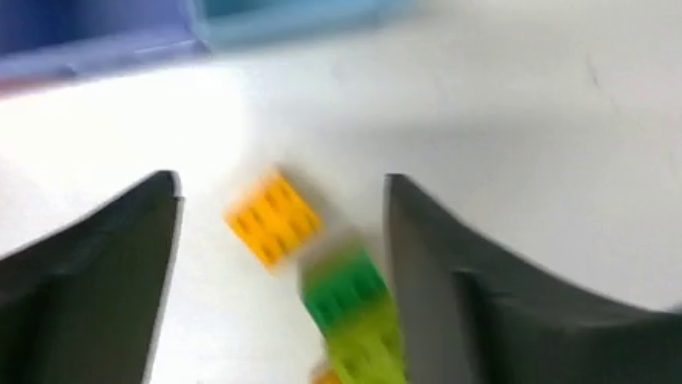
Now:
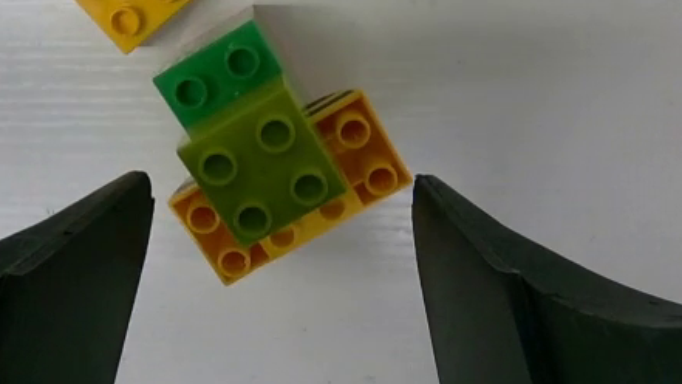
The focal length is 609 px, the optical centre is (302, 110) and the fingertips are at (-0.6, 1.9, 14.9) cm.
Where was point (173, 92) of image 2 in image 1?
[318, 310]
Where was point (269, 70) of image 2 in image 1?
[381, 292]
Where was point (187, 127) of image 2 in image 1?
[327, 337]
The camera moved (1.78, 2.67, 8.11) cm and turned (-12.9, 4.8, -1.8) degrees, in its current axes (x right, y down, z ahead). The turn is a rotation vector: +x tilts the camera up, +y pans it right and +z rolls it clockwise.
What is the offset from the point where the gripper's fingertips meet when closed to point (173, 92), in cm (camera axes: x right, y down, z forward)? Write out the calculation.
Same point in image 1: (318, 310)
Lens distortion: small
Without the rotation = (318, 310) rotated by (12.9, -4.8, 1.8) degrees = (263, 166)
Disparity in x = 263 - 173 = 90 px
Pixels from centre = 263 - 302 = -39 px
Depth = (focal length * move right - pixels from centre * move ahead) / disparity = (609 * 1.78 - (-39) * 8.11) / 90 = (1084.02 - (-316.29)) / 90 = 1400.31 / 90 = 15.6 cm
Right of the camera = (x - centre x) * depth / focal length = (173 - 302) * 15.6 / 609 = -3.3 cm
Down from the camera = (y - centre y) * depth / focal length = (92 - 110) * 15.6 / 609 = -0.5 cm
From the fingertips = (right, down, depth) - fingertips = (-3.3, -0.5, 15.6) - (-0.6, 1.9, 14.9) = (-2.7, -2.4, 0.7) cm
Is that point where the fingertips would close? no
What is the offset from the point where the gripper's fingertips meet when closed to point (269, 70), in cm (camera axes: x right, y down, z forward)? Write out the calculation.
Same point in image 1: (381, 292)
Lens distortion: small
Without the rotation = (381, 292) rotated by (12.9, -4.8, 1.8) degrees = (324, 150)
Disparity in y = 150 - 70 = 80 px
Pixels from centre = 150 - 110 = 40 px
Depth = (focal length * move down - pixels from centre * move ahead) / disparity = (609 * 2.67 - 40 * 8.11) / 80 = (1626.03 - 324.4) / 80 = 1301.63 / 80 = 16.3 cm
Right of the camera = (x - centre x) * depth / focal length = (269 - 302) * 16.3 / 609 = -0.9 cm
Down from the camera = (y - centre y) * depth / focal length = (70 - 110) * 16.3 / 609 = -1.1 cm
From the fingertips = (right, down, depth) - fingertips = (-0.9, -1.1, 16.3) - (-0.6, 1.9, 14.9) = (-0.3, -3.0, 1.4) cm
Is that point where the fingertips would close? no
